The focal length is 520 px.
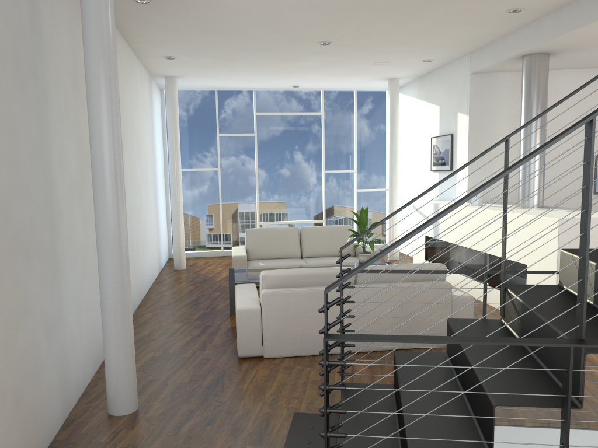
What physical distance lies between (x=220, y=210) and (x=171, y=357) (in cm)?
438

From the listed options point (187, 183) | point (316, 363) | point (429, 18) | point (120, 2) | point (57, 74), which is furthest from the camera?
point (187, 183)

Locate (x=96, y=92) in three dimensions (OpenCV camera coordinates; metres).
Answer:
(-0.94, -0.67, 2.40)

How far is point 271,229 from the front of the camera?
6061mm

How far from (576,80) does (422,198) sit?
2.22 metres

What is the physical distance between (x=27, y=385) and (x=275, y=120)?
6.04 meters

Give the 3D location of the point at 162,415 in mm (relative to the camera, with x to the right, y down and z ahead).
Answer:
(-684, 891, 2595)

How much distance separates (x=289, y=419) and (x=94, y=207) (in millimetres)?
1395

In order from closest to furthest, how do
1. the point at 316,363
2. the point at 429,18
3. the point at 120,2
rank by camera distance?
the point at 316,363, the point at 120,2, the point at 429,18

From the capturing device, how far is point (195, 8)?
12.4 ft

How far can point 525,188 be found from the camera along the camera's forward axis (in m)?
4.70

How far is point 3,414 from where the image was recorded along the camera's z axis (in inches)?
73.6

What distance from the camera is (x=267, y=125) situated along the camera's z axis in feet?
25.0

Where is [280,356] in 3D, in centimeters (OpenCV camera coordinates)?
(-12, 78, 337)

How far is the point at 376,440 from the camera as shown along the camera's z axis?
1985 mm

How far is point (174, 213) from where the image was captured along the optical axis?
652 cm

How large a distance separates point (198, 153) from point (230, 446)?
5764 mm

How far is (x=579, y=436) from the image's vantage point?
242cm

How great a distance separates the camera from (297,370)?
10.3 feet

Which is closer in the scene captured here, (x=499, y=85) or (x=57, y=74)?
(x=57, y=74)

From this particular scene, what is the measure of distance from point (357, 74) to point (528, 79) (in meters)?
2.37

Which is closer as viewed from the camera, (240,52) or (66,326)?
(66,326)

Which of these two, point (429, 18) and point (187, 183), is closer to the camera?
point (429, 18)
